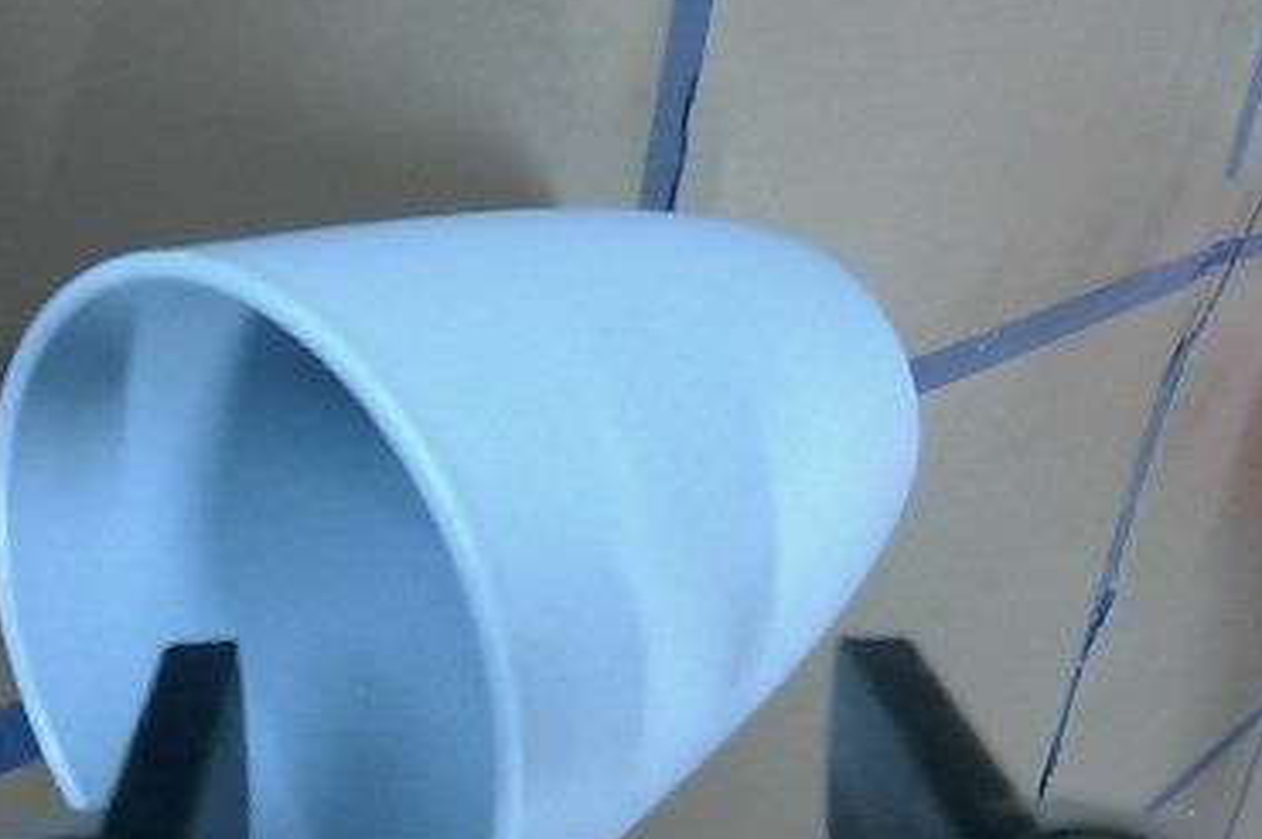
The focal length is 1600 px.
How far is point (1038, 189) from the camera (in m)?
0.348
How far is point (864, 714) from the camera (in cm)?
13.8
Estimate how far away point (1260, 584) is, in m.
0.595
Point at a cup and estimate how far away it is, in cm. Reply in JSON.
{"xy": [520, 489], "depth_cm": 14.6}
